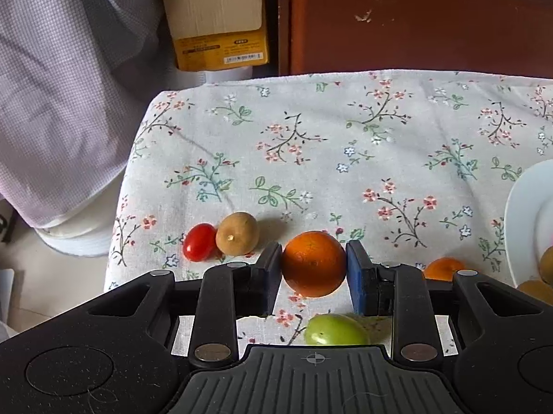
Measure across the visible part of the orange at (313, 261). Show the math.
Real size ≈ 2.8 cm
Edges: (313, 231), (313, 297)
Size in the image = 297 − 231 = 66 px
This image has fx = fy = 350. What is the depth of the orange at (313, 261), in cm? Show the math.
Distance = focal length × real size / size in the image = 350 × 2.8 / 66 = 14.8 cm
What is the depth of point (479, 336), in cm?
6.3
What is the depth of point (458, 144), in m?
0.297
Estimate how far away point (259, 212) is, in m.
0.243
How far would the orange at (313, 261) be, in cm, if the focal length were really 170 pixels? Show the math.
Distance = focal length × real size / size in the image = 170 × 2.8 / 66 = 7.2 cm
